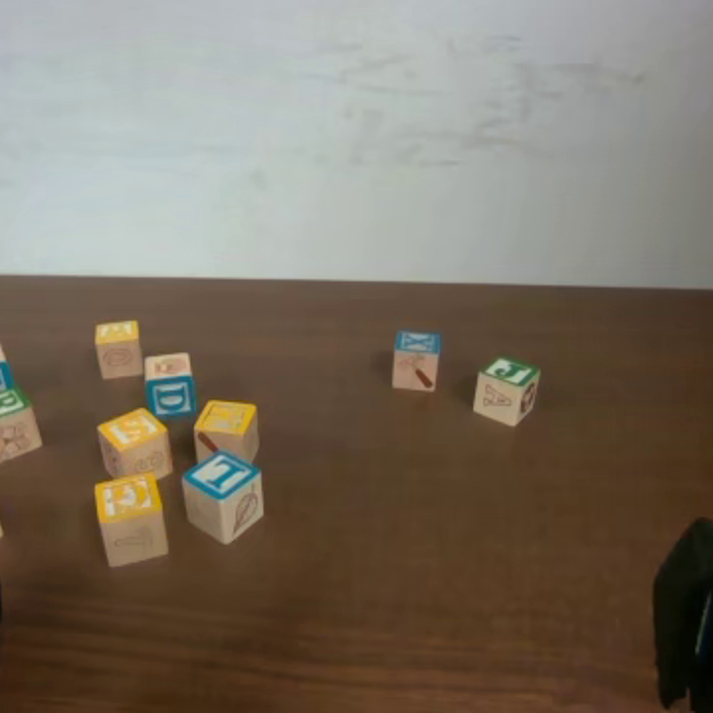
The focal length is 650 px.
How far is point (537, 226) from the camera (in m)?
0.59
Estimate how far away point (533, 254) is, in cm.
60.0
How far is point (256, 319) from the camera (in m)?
0.56
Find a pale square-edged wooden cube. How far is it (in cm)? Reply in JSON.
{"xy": [129, 504], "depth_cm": 31.5}
